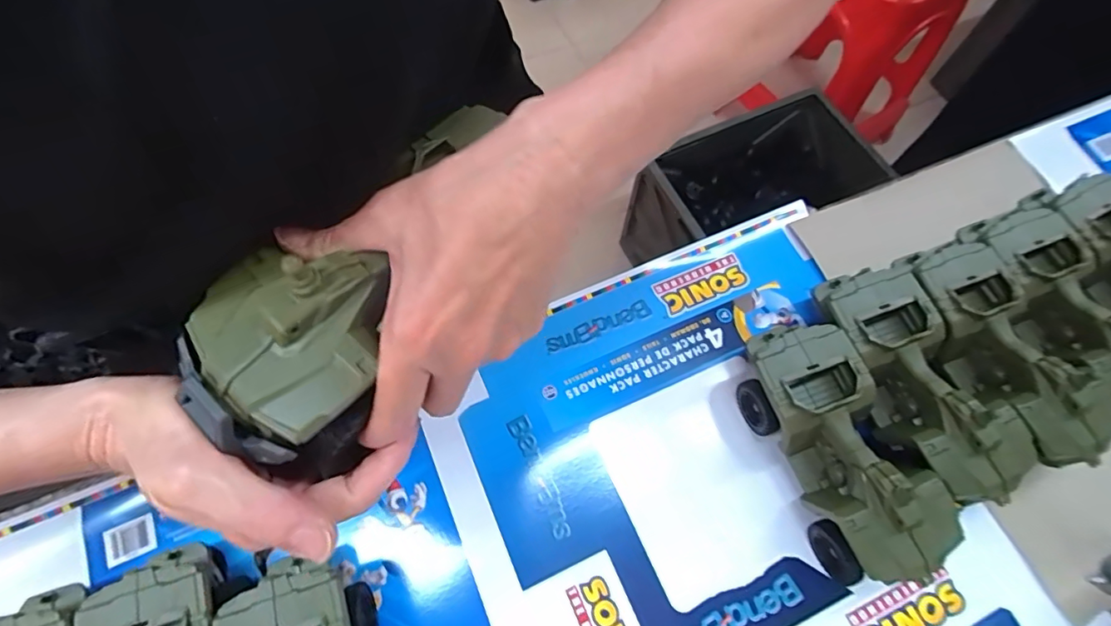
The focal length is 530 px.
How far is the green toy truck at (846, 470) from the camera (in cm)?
39.8
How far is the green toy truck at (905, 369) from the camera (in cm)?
41.9
